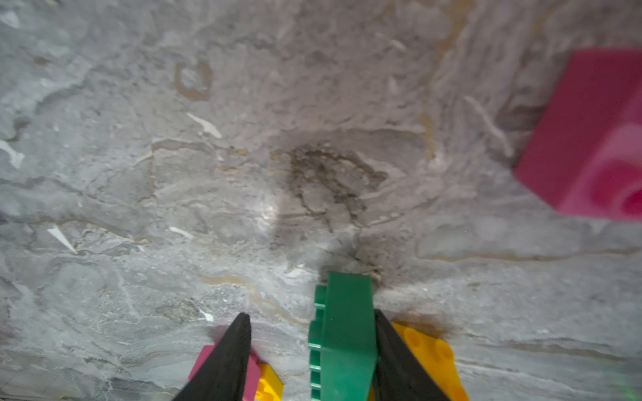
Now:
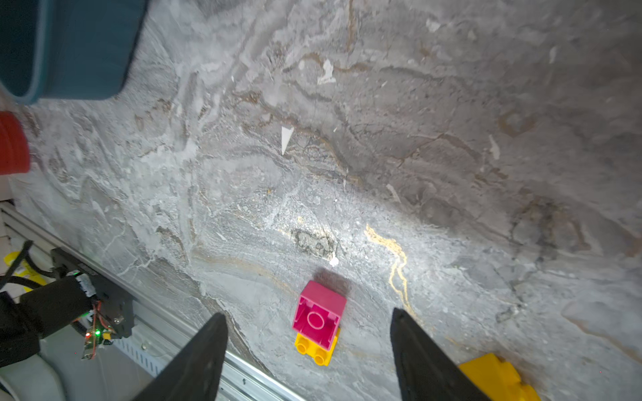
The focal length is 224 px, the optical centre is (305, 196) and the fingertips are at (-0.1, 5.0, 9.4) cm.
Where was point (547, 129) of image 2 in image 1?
[227, 63]
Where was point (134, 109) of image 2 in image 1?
out of view
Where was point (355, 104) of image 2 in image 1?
[62, 167]
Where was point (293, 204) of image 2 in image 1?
[132, 290]
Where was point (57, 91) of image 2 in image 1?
out of view
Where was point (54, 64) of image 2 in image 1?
out of view
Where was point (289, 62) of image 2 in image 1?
out of view
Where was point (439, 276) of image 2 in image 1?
[290, 283]
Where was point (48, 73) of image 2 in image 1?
out of view
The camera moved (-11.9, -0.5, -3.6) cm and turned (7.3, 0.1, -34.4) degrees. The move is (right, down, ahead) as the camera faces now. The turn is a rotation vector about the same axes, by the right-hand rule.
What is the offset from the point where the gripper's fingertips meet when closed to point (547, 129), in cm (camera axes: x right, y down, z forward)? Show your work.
Match in image 1: (227, 63)
Lens distortion: small
Corrected for the turn = (227, 63) rotated by (-7.3, -0.1, 34.4) degrees = (307, 79)
Parallax in x = 307 - 547 = -240 px
Pixels from centre = 307 - 305 = 2 px
Depth = (focal length * move right - pixels from centre * move ahead) / parallax = (224 * (-11.9) - 2 * (-3.6)) / (-240) = (-2665.6 - (-7.2)) / (-240) = -2658.4 / (-240) = 11.1 cm
Right of the camera ≈ 12.1 cm
Down from the camera ≈ -3.1 cm
Offset = (right, down, depth) - fingertips = (12.1, -3.1, 11.1) - (-0.1, 5.0, 9.4) = (12.2, -8.1, 1.7) cm
Is that point where the fingertips would close? no
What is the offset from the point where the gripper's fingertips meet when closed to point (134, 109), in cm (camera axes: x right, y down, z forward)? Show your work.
Match in image 1: out of view, so can't triangulate
Depth by eye ≈ 22.5 cm
Right of the camera ≈ -17.2 cm
Down from the camera ≈ -8.3 cm
Offset = (right, down, depth) - fingertips = (-17.2, -8.3, 22.5) - (-0.1, 5.0, 9.4) = (-17.1, -13.3, 13.1) cm
Is that point where the fingertips would close? no
